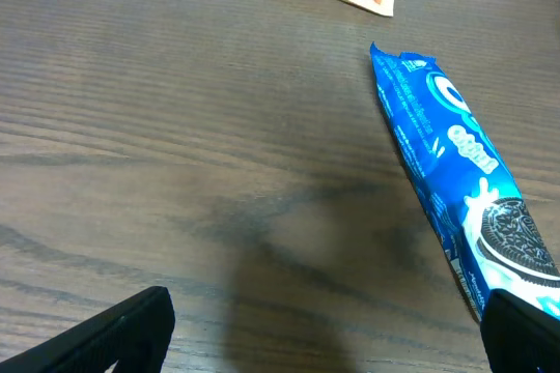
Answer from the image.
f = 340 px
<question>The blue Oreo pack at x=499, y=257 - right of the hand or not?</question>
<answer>Yep</answer>
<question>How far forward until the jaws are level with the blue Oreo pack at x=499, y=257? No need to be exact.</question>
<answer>6 cm</answer>
